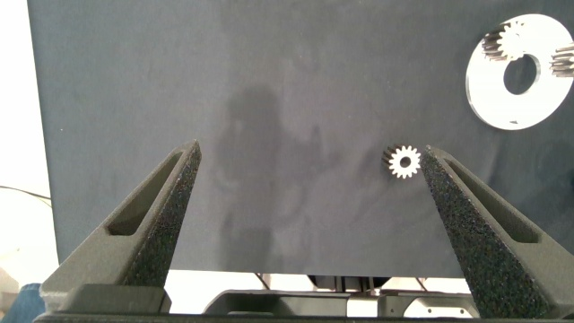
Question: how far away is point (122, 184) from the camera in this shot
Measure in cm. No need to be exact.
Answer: 37 centimeters from the camera.

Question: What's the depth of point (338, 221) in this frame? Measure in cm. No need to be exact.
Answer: About 40 centimeters from the camera.

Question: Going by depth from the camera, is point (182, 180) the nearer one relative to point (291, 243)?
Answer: Yes

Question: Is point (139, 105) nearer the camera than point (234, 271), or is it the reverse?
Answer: Point (139, 105) is in front.

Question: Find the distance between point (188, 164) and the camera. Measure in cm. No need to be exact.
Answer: It's roughly 11 centimeters from the lens.

